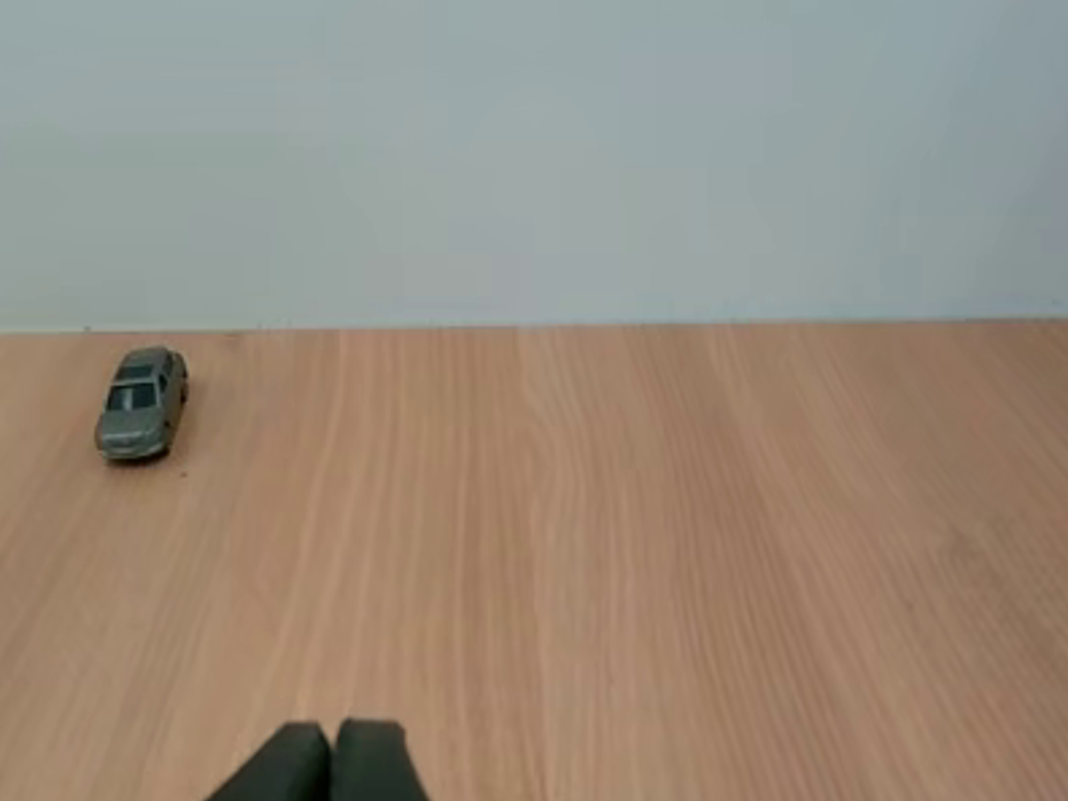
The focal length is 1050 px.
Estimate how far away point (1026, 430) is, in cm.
40.4
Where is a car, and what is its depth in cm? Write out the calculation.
Position in the image: (152, 387)
Edge pixels: (108, 393), (179, 418)
Size in pixels = √((179 - 108)² + (418 - 393)²) = 75 px
True size ≈ 2.9 cm
Depth = focal length × true size / size in pixels = 1050 × 2.9 / 75 = 40.6 cm
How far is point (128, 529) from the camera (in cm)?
36.6
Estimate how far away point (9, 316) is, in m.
0.491
